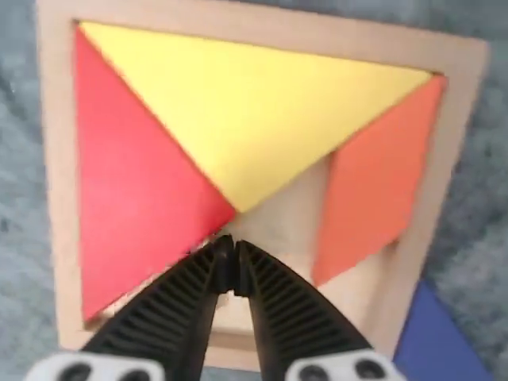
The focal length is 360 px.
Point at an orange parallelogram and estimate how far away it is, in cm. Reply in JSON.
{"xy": [373, 175], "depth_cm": 11.0}
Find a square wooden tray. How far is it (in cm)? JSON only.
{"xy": [262, 19], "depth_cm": 9.6}
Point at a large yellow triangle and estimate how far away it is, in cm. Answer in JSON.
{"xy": [247, 104], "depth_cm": 10.3}
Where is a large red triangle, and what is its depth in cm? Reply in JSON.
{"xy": [131, 191], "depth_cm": 11.1}
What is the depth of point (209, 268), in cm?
10.7
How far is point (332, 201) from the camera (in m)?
0.113
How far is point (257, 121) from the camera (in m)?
0.104
